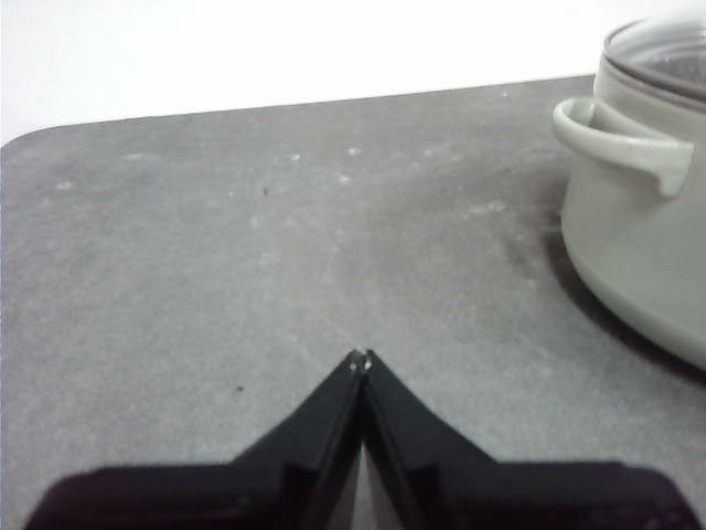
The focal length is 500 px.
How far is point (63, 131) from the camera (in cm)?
65.3
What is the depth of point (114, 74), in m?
0.654
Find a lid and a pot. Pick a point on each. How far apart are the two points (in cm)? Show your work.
Lid: at (660, 52), depth ≈ 31.6 cm
Pot: at (633, 212), depth ≈ 24.5 cm
Offset in the image plane ≈ 12.2 cm
Depth offset = 31.6 - 24.5 = 7.1 cm
Distance = √(offset in the image plane² + depth offset²) = √(12.2² + 7.1²) = 14.1 cm
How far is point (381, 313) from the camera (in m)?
0.319
